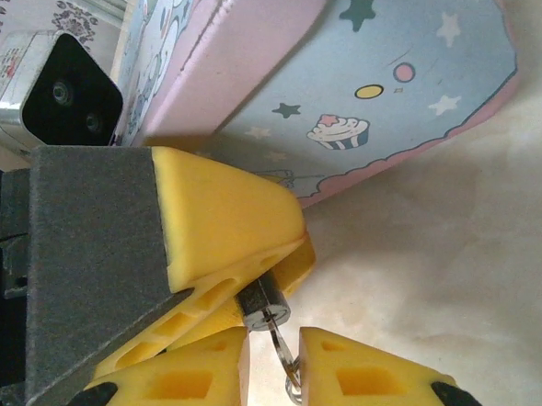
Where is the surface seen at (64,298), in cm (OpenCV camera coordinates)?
(-4.2, 1.9, 7.3)

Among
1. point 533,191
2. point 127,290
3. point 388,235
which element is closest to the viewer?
point 127,290

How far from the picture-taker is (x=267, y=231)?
0.088 meters

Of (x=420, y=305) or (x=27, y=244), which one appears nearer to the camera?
(x=27, y=244)

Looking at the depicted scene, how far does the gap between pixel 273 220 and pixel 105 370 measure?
0.051 metres

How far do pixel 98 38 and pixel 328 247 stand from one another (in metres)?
0.738

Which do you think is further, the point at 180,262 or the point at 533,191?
the point at 533,191

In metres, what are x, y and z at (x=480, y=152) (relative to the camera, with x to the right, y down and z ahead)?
(0.068, -0.016, 0.116)

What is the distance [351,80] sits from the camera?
0.083m

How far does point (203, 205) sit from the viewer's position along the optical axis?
0.082 meters

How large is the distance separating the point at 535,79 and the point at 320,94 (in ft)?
0.238

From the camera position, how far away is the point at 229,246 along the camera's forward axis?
0.081 m

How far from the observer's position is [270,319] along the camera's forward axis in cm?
10.6

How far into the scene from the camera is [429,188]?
0.417ft

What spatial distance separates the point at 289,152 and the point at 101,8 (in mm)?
765

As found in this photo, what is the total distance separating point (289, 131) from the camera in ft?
0.329

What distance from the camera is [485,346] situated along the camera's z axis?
10.2 cm

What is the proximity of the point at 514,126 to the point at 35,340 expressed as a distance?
5.38 inches

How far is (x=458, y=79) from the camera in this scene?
8.5cm

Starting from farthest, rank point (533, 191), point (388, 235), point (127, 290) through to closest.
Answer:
1. point (388, 235)
2. point (533, 191)
3. point (127, 290)

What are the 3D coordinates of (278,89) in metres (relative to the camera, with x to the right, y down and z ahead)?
(0.002, -0.027, 0.085)

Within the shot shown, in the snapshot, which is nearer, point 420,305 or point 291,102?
point 291,102

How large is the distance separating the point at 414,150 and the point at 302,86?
4.5cm
